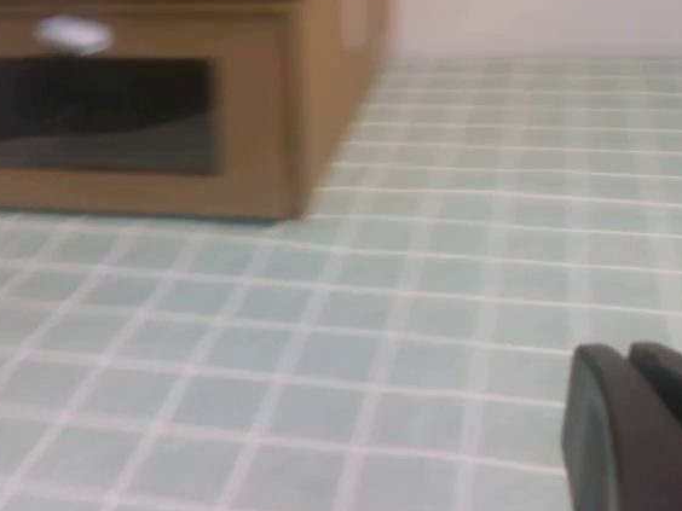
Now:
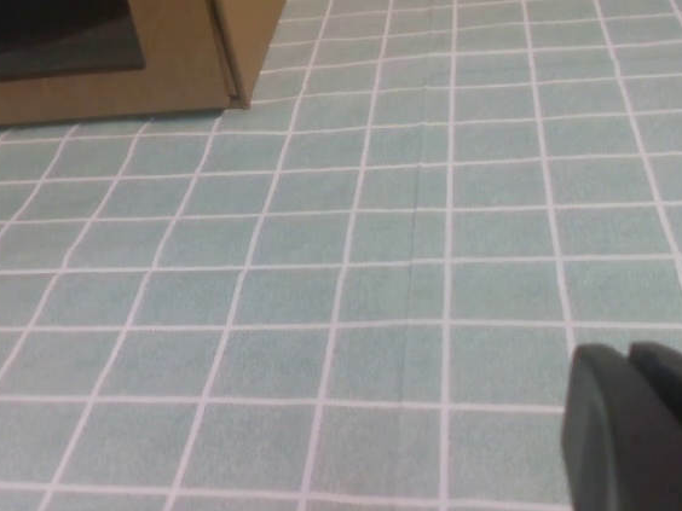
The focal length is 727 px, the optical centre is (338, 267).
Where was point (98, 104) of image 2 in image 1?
[165, 203]
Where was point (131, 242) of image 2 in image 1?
[181, 339]
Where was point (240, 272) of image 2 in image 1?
[282, 382]
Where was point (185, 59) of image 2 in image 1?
[253, 172]
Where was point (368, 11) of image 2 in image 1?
[424, 142]
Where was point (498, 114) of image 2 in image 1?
[543, 256]
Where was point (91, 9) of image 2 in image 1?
[174, 119]
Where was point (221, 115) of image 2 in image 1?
[278, 225]
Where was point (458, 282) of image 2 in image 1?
[495, 420]
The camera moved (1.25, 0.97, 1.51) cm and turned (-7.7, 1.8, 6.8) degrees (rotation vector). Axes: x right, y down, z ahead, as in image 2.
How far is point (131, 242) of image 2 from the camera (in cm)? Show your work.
Match in image 1: (181, 339)
Lens distortion: small
Corrected for the turn = (181, 339) rotated by (7.7, -1.8, -6.8) degrees = (162, 261)
Parallax in x = 162 - 131 = 31 px
Pixels from centre = 162 - 338 = -176 px
Depth = (focal length × move right - pixels from centre × move ahead) / parallax = (727 × 1.25 - (-176) × 1.51) / 31 = (908.75 - (-265.76)) / 31 = 1174.51 / 31 = 37.9 cm
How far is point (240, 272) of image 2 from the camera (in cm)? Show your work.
Match in image 1: (282, 382)
Lens distortion: small
Corrected for the turn = (282, 382) rotated by (7.7, -1.8, -6.8) degrees = (268, 291)
Parallax in x = 268 - 240 = 28 px
Pixels from centre = 268 - 338 = -70 px
Depth = (focal length × move right - pixels from centre × move ahead) / parallax = (727 × 1.25 - (-70) × 1.51) / 28 = (908.75 - (-105.7)) / 28 = 1014.45 / 28 = 36.2 cm
